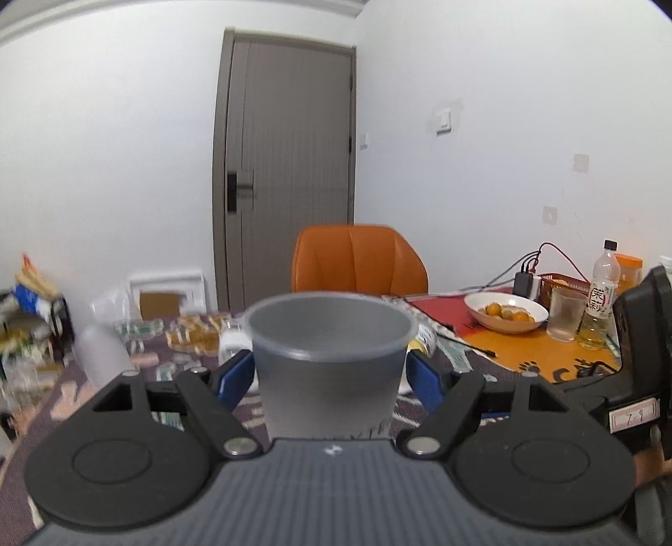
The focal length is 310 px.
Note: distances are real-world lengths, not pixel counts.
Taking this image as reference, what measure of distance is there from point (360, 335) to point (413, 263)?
0.897 m

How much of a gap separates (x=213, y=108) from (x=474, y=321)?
1.684 m

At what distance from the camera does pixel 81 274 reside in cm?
138.0

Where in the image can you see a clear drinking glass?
(565, 315)

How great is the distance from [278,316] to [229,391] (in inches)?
2.20

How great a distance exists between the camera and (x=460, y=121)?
1.048 meters

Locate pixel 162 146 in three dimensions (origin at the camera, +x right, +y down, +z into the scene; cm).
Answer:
(-94.3, -74.3, 142.7)

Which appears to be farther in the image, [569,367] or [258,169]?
[258,169]

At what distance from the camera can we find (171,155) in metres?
1.464

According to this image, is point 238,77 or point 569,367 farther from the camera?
point 238,77

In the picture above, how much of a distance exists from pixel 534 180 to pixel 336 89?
1435 mm

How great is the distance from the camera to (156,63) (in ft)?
4.131

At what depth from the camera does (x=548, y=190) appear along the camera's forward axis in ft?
2.478

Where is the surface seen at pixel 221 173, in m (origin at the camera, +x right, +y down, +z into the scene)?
(-0.625, -0.601, 1.600)

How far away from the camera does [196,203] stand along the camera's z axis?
159.2cm

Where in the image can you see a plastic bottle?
[601, 303]

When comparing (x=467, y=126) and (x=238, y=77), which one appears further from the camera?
(x=238, y=77)

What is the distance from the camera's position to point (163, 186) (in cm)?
148.9

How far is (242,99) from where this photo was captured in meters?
1.530
